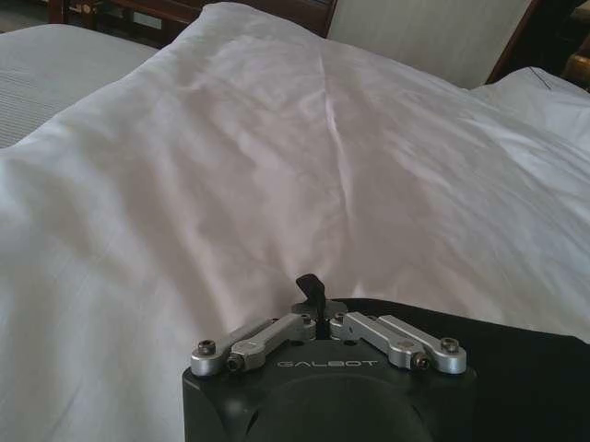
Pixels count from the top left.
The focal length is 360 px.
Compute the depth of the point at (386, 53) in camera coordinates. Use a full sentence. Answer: The estimated depth of the point at (386, 53) from the camera is 3104 mm.
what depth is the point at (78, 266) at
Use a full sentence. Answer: Measured from the camera, the point at (78, 266) is 194 mm away.
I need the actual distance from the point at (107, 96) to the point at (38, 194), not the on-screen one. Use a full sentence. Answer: A straight line from the point at (107, 96) to the point at (38, 194) would be 207 mm long.
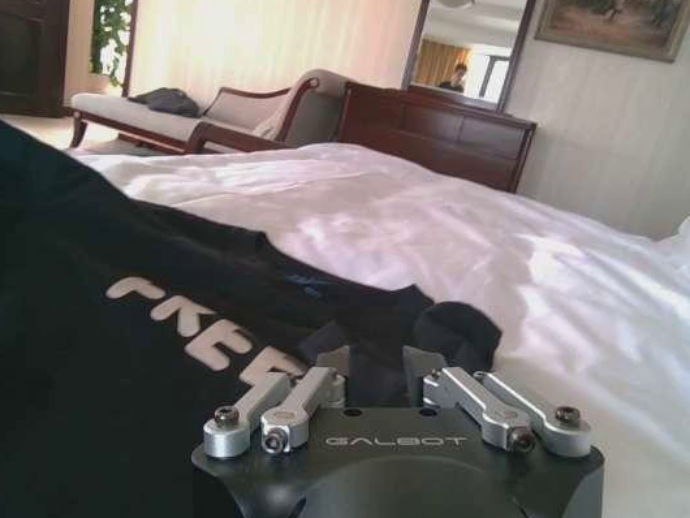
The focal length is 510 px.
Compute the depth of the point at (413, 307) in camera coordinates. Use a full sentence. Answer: The estimated depth of the point at (413, 307) from the camera is 485 mm.
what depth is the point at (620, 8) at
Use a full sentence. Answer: Measured from the camera, the point at (620, 8) is 2909 mm away.
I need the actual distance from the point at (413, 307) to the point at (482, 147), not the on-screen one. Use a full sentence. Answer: A straight line from the point at (413, 307) to the point at (482, 147) would be 2629 mm long.
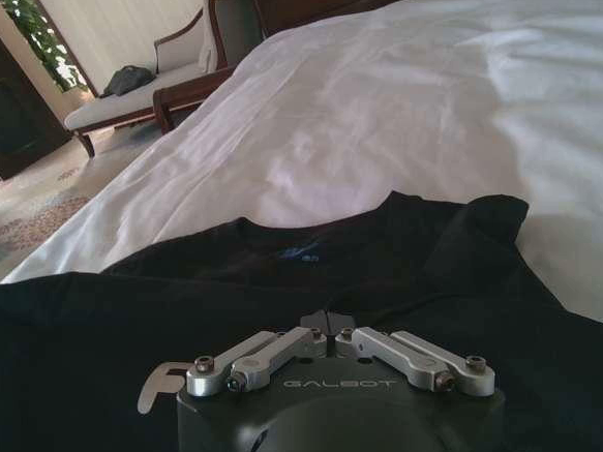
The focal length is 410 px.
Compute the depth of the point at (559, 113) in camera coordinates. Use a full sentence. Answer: The estimated depth of the point at (559, 113) from the camera is 408 mm.
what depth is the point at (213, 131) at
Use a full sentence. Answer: Measured from the camera, the point at (213, 131) is 783 mm away.
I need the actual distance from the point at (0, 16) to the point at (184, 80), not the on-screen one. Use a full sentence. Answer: A straight line from the point at (0, 16) to the point at (184, 80) would be 2660 mm long.
